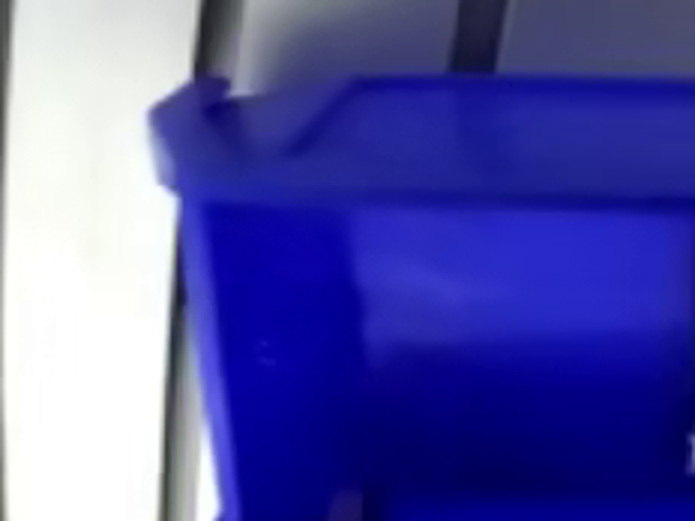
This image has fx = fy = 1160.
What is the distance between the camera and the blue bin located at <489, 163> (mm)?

163 millimeters

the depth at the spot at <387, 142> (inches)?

6.8 inches

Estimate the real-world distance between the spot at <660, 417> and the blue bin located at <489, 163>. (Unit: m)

0.097 meters

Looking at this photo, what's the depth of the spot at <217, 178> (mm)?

159 millimeters

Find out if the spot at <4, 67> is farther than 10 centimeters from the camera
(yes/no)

yes

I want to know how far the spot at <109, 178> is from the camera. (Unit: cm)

23.9 centimeters

